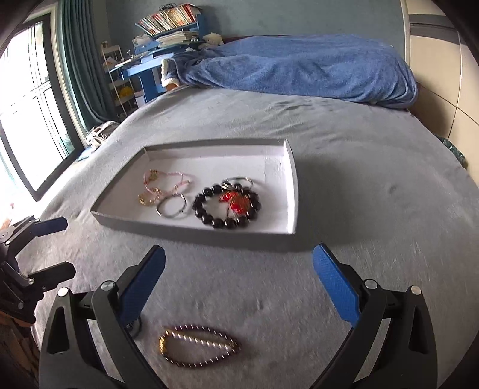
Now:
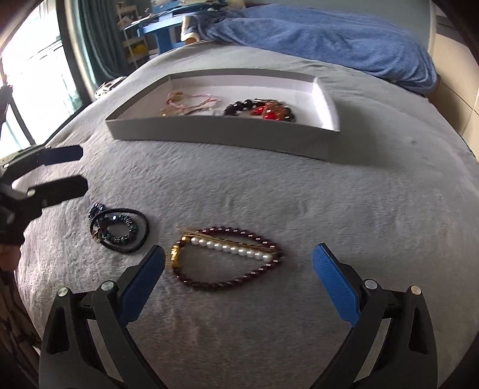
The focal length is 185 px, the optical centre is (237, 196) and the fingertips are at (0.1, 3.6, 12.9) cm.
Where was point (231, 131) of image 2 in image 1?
[197, 237]
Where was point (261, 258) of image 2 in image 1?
[224, 348]
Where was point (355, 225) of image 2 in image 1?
[307, 315]
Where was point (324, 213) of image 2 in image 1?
[279, 308]
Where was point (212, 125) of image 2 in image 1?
[182, 232]
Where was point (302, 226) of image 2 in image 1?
[258, 322]
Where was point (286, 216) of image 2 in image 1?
[245, 314]
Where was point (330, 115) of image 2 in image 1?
[294, 200]
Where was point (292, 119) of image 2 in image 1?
[257, 208]
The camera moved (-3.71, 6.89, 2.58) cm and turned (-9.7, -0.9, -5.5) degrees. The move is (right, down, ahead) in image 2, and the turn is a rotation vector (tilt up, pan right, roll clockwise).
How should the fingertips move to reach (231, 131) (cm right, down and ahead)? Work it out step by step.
Same point in image 1: (197, 237)
Lens distortion: small
With the camera's turn undone = (197, 237) rotated by (9.7, 0.9, 5.5) degrees = (199, 201)
Disparity in y = 201 - 131 = 70 px
Pixels from centre = 201 - 196 = 5 px
Depth = (focal length * move down - pixels from centre * move ahead) / disparity = (185 * 6.89 - 5 * 2.58) / 70 = (1274.65 - 12.9) / 70 = 1261.75 / 70 = 18.0 cm
Right of the camera ≈ -0.6 cm
Down from the camera ≈ -6.7 cm
Offset = (right, down, depth) - fingertips = (-0.6, -6.7, 18.0) - (0.1, 3.6, 12.9) = (-0.7, -10.3, 5.1) cm
Between the fingers? no
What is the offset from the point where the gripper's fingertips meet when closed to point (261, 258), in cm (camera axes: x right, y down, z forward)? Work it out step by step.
Same point in image 1: (224, 348)
Lens distortion: too large to triangulate
Depth by eye ≈ 11.7 cm
Right of the camera ≈ 1.6 cm
Down from the camera ≈ 4.1 cm
Offset = (right, down, depth) - fingertips = (1.6, 4.1, 11.7) - (0.1, 3.6, 12.9) = (1.5, 0.5, -1.2) cm
Between the fingers? yes
